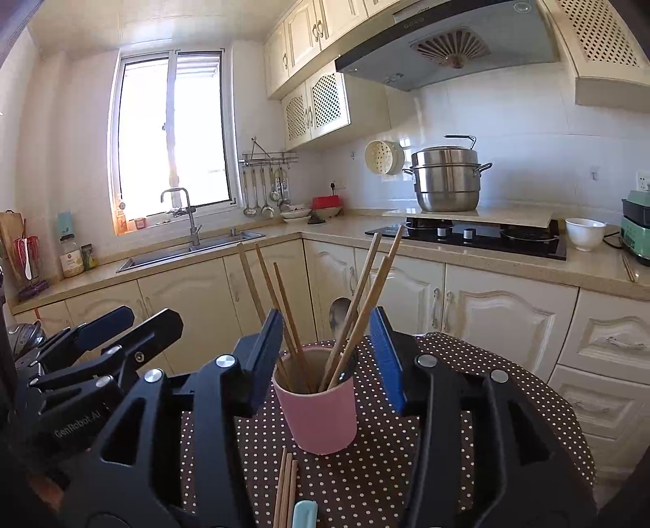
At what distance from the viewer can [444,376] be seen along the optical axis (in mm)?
67

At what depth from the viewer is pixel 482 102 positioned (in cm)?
85.6

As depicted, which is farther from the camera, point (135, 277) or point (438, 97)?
point (438, 97)

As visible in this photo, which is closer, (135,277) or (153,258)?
(135,277)

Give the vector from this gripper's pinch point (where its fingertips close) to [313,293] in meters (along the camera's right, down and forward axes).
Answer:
(-0.074, 0.206, 1.254)

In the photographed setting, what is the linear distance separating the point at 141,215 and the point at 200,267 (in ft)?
2.68

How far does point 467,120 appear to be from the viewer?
959 mm

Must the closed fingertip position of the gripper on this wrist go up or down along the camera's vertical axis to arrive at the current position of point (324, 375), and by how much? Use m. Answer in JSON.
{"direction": "down", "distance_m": 0.090}

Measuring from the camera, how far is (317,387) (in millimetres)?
243

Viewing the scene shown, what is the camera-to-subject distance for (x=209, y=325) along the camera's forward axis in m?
1.08

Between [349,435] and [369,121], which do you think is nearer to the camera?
[349,435]

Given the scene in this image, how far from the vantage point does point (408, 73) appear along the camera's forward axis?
37.79 inches

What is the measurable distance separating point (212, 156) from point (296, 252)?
102.3 centimetres

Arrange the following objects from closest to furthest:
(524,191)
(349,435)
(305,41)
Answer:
1. (349,435)
2. (524,191)
3. (305,41)

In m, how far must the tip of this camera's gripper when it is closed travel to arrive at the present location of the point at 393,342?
0.05

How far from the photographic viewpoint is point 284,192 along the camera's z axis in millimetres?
1854

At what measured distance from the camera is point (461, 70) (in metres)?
0.83

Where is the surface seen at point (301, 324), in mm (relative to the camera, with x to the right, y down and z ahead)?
(-145, 425, 1392)

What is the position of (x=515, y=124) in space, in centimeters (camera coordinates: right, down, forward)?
(83.5, -55.5, 76.6)

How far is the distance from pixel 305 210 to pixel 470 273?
1298 mm

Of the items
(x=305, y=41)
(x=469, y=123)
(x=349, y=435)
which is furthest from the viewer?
(x=305, y=41)

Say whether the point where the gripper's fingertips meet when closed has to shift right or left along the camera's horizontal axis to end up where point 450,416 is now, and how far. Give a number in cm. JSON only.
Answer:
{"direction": "right", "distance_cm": 3.2}

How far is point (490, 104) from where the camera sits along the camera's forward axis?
832 millimetres

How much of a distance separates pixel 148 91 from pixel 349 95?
147.7 centimetres

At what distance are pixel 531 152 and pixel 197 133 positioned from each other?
6.653 ft

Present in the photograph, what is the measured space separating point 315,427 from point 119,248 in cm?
169.4

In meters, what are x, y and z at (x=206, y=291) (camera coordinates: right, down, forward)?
(-0.559, 0.194, 1.067)
